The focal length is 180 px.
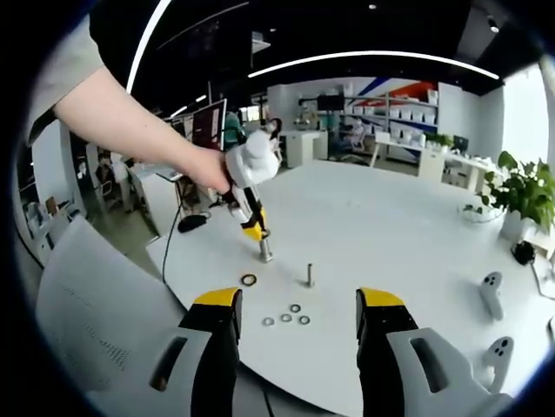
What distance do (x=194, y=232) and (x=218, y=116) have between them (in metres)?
0.489

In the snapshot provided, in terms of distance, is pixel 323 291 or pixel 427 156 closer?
pixel 323 291

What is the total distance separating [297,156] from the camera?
3670 mm

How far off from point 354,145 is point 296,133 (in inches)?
64.72

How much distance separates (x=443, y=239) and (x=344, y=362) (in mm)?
448

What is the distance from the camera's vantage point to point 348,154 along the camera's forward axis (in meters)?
4.188

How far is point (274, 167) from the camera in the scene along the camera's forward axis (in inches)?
10.78

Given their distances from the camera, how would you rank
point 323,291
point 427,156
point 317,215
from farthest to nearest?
point 427,156
point 317,215
point 323,291

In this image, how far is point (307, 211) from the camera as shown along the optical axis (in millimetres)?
605

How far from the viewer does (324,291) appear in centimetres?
31.7

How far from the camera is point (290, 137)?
3.623 metres

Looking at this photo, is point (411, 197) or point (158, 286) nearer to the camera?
point (158, 286)

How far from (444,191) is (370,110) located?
196.37 inches

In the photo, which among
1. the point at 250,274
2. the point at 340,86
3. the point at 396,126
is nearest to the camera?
the point at 250,274

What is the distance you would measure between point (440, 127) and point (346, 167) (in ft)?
15.217

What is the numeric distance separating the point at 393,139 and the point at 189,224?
10.421ft

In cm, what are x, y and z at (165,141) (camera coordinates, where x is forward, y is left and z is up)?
(21.5, 16.0, 9.4)

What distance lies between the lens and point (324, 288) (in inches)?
12.68

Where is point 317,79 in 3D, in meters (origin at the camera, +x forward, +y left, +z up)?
(4.853, -1.227, 4.214)

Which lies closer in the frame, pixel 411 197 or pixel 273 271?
pixel 273 271

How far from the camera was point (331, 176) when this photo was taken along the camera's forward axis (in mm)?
912

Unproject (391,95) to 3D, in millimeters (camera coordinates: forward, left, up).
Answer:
(3792, -3155, 3271)

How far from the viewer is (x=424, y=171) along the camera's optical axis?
208.6 centimetres
